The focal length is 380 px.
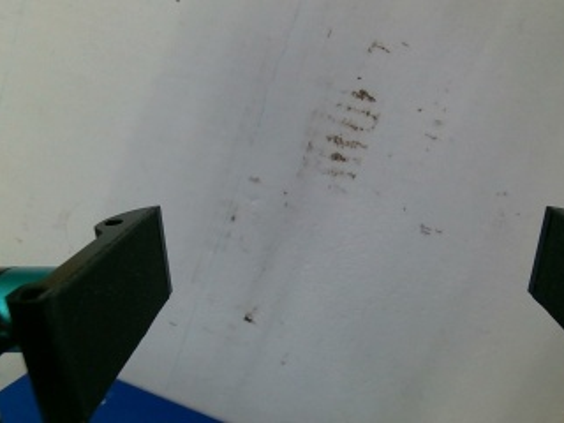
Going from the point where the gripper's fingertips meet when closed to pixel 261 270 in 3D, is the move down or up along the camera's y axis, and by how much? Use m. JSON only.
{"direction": "down", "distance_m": 0.041}

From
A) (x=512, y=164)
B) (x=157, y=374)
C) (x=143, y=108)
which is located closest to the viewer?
(x=512, y=164)

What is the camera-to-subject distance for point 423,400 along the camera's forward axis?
0.922ft

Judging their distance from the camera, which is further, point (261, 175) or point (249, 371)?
point (249, 371)

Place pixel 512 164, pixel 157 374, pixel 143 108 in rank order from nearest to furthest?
pixel 512 164 < pixel 143 108 < pixel 157 374

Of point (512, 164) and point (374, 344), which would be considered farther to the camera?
point (374, 344)

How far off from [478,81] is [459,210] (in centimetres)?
8.8

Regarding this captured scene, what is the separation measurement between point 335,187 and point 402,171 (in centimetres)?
4.8

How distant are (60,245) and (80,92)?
11.3 cm

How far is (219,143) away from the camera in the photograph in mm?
274

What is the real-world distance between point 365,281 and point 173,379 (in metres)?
0.17

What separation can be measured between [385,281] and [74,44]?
0.900 feet

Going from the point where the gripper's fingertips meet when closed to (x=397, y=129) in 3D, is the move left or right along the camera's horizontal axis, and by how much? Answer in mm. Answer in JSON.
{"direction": "right", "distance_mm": 60}

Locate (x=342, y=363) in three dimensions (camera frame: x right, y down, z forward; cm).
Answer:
(4.6, 11.5, 28.4)

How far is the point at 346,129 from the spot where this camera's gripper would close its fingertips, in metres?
0.17

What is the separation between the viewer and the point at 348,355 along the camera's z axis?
0.929ft

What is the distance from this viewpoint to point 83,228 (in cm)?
29.4

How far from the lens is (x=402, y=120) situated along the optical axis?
0.26 meters

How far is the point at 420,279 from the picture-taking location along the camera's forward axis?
269mm

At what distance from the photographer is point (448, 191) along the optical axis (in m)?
0.26

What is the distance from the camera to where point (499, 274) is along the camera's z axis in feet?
0.86

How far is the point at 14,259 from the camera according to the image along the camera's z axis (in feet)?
1.00

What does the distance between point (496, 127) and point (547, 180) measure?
0.05m

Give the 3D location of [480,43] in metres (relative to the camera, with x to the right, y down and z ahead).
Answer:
(0.133, -0.113, 0.244)

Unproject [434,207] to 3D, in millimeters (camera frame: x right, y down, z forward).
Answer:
(108, -3, 262)

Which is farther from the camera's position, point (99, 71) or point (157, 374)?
point (157, 374)

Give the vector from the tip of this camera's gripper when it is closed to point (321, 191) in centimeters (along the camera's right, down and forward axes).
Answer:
(0.9, -1.6, 15.9)
